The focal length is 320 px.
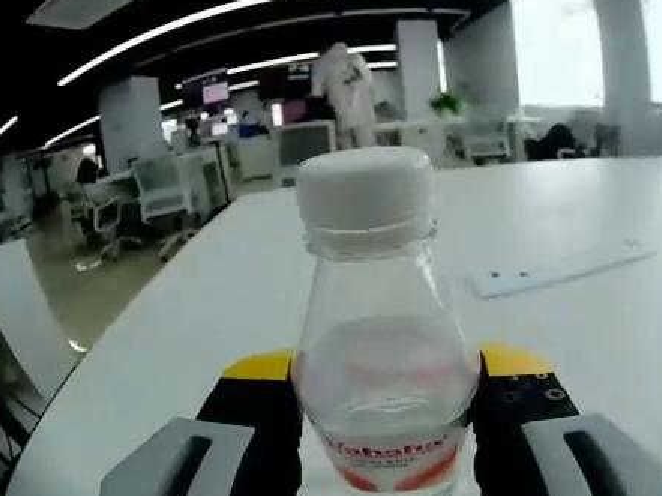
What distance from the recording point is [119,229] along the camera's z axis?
2.912 metres

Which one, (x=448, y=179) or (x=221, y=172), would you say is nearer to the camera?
(x=448, y=179)

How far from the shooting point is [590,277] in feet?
0.879

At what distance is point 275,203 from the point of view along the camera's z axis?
0.750 m

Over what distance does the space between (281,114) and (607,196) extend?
297.1 centimetres

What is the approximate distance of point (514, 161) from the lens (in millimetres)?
2602

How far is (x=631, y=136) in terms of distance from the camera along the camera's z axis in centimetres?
164.8

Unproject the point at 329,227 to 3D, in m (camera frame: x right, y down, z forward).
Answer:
(0.000, -0.004, 0.071)

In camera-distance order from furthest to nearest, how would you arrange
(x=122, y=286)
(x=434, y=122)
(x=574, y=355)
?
(x=434, y=122), (x=122, y=286), (x=574, y=355)

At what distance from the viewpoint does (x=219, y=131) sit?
3.092 meters

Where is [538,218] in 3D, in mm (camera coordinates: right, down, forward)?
(332, -41, 434)

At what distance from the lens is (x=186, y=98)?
2.827m

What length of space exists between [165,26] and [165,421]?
4.498m

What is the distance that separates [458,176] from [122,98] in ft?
17.784

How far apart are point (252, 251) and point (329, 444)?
43.2 cm

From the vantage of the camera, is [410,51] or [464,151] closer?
[464,151]

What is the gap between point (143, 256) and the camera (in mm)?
2780

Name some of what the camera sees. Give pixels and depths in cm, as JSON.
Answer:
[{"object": "flat white strip", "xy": [562, 269], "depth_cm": 29.7}, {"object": "white desk", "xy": [616, 326], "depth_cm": 19.3}]
